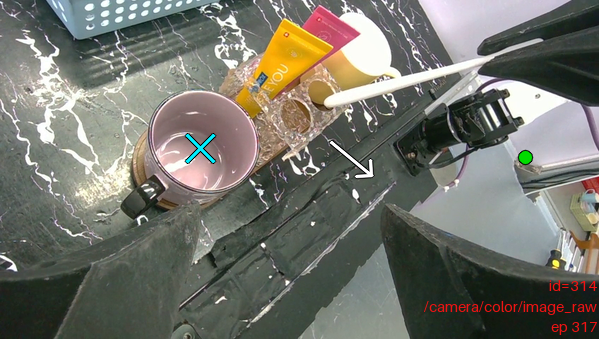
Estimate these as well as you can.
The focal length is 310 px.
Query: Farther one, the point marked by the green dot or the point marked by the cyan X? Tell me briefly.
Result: Probably the point marked by the green dot.
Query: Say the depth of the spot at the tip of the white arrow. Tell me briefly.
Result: 491 mm, roughly.
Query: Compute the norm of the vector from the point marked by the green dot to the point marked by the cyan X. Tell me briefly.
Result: About 796 mm, straight-line.
